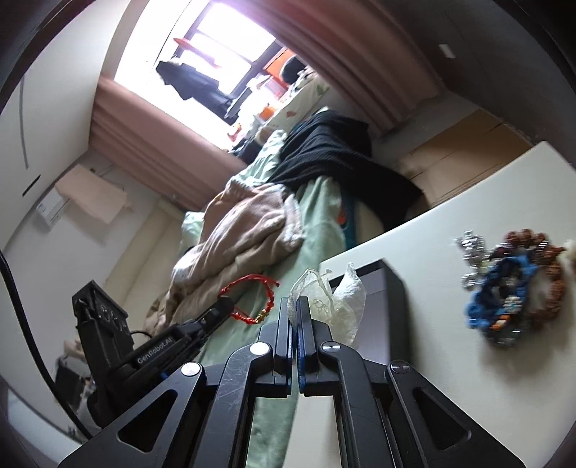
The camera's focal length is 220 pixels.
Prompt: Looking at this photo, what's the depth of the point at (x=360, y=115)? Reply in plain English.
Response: Seen from the camera, the point at (x=360, y=115) lies at a depth of 1.22 m.

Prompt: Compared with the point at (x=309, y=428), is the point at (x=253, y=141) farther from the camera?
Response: yes

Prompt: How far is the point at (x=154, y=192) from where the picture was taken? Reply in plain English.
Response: Seen from the camera, the point at (x=154, y=192) lies at a depth of 2.15 m.

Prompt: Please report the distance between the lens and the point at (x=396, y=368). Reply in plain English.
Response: The distance from the camera to the point at (x=396, y=368) is 0.06 m.

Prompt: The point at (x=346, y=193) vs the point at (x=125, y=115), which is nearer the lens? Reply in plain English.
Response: The nearer to the camera, of the point at (x=346, y=193) and the point at (x=125, y=115), is the point at (x=346, y=193).

